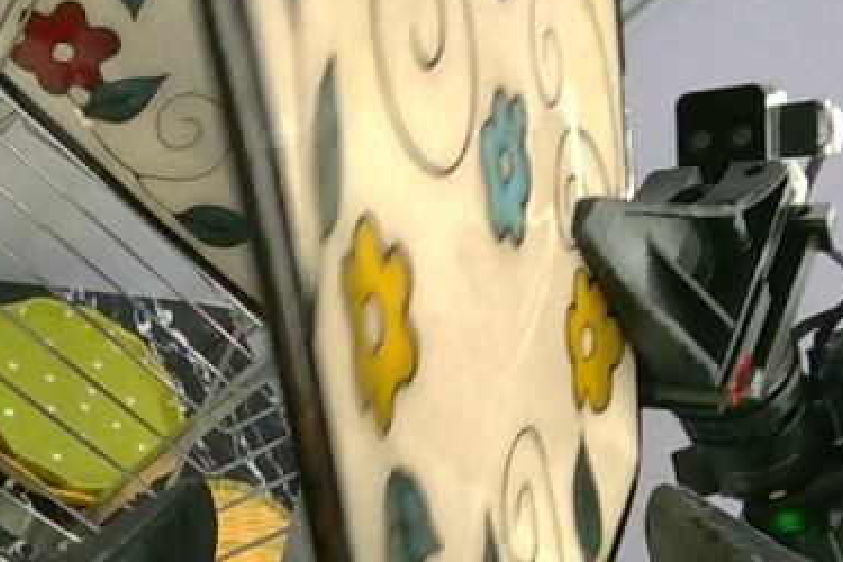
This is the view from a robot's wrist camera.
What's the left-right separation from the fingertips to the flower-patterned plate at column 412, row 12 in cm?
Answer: 0.5 centimeters left
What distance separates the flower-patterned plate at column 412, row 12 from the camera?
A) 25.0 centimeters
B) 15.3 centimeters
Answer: B
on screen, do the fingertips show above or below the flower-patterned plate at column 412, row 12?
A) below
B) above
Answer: A
